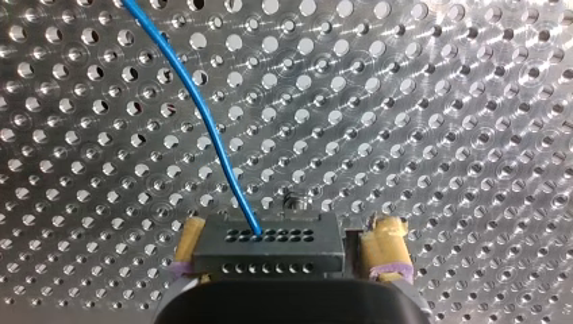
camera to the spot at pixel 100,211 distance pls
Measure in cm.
27.0 centimeters.
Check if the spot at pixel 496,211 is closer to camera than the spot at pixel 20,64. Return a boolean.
False
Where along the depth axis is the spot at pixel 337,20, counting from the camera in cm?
22.1 centimeters.
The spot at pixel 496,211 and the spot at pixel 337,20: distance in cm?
16.0 centimeters.
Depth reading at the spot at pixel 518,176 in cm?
25.7 centimeters.
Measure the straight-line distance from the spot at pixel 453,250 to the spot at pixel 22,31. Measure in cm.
29.6 centimeters.
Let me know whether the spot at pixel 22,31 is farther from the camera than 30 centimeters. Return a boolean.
False
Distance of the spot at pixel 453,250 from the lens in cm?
27.9 centimeters.
